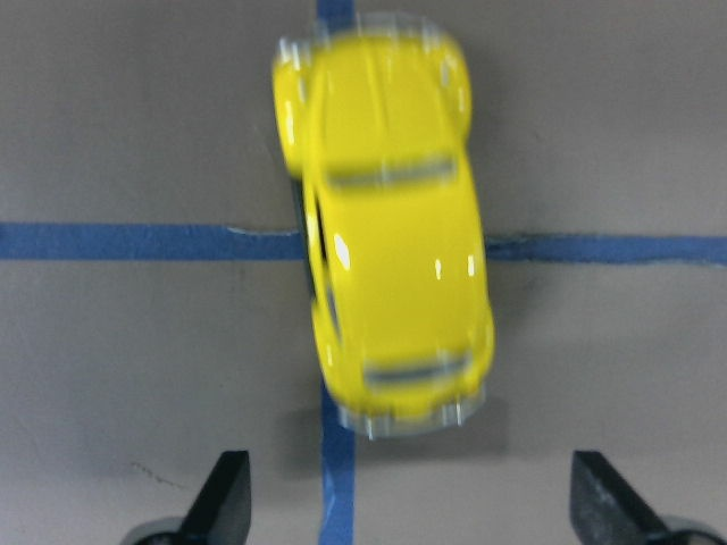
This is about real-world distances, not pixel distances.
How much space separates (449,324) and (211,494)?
0.222 ft

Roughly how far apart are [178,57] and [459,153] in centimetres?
8.2

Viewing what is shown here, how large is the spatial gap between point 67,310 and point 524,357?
138mm

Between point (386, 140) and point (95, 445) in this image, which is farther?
point (95, 445)

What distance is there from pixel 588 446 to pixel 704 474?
4.5 centimetres

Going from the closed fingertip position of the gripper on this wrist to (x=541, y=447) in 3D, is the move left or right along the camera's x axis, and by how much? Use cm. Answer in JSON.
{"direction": "right", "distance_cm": 4.5}

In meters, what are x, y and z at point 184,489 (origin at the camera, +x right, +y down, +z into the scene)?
(-0.057, 0.068, 0.162)

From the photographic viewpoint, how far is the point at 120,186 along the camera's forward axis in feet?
0.483

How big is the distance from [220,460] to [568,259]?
117mm

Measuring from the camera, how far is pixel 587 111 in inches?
6.18

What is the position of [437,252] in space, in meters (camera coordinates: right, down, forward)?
(0.016, -0.004, 0.120)

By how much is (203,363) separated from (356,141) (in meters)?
0.083

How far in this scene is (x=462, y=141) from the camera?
125 millimetres

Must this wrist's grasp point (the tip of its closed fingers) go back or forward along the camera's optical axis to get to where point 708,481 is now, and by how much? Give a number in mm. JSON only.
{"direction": "forward", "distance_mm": 20}

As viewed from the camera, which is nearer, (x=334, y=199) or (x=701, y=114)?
(x=334, y=199)

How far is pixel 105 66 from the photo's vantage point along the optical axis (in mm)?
142

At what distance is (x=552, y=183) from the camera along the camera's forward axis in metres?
0.159

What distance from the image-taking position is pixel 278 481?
6.49 inches

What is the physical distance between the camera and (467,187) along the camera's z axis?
121mm

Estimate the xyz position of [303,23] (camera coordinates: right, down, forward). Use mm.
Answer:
(-18, -69, 145)

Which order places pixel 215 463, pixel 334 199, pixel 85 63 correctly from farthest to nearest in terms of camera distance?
pixel 215 463 → pixel 85 63 → pixel 334 199

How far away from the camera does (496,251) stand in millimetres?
161

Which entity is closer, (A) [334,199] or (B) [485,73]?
(A) [334,199]

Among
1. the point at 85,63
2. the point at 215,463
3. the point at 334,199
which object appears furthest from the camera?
the point at 215,463

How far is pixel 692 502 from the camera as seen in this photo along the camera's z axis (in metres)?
0.181

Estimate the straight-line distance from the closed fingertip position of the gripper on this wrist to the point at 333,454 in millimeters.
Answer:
23

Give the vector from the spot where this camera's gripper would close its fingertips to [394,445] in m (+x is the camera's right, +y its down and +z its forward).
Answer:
(-0.003, -0.003, 0.006)
